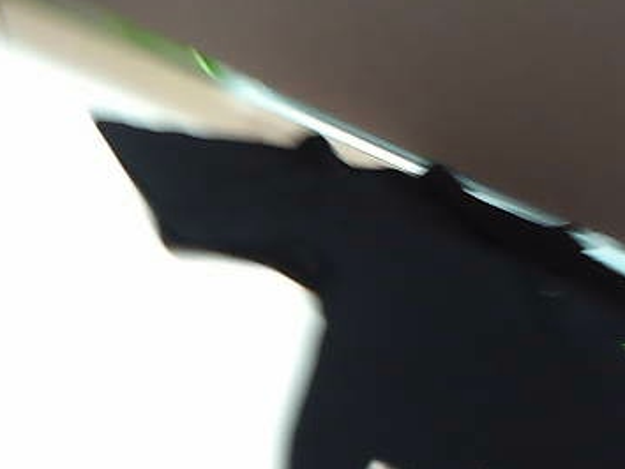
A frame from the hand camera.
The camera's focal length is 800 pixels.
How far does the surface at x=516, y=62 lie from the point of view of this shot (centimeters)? 70.8 centimeters
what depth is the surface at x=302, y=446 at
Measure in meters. 0.374 meters
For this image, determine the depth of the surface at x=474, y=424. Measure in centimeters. 45.1 centimeters
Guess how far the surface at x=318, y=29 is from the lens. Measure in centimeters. 70.2 centimeters
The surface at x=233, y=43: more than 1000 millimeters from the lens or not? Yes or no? no
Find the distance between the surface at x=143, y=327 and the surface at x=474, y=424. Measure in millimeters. 192 millimeters
